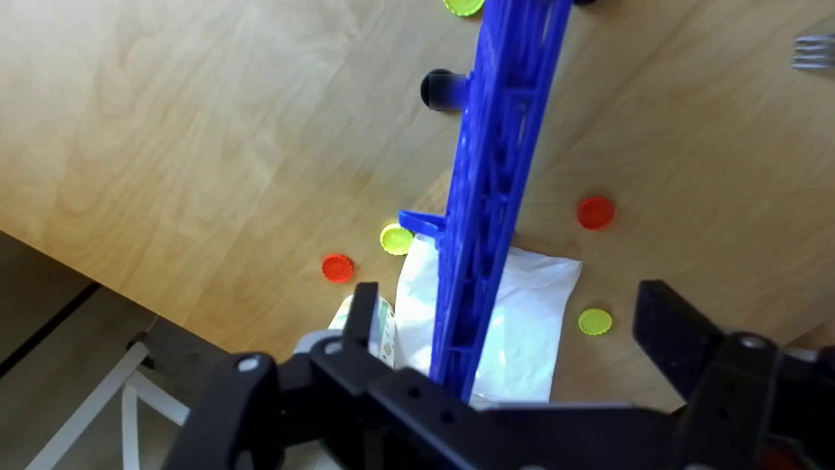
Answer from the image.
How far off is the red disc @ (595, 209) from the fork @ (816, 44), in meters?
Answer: roughly 0.19 m
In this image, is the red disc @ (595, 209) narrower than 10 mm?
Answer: no
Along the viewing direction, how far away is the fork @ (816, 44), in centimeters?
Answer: roughly 34 cm
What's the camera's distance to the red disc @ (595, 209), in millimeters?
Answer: roughly 417 mm
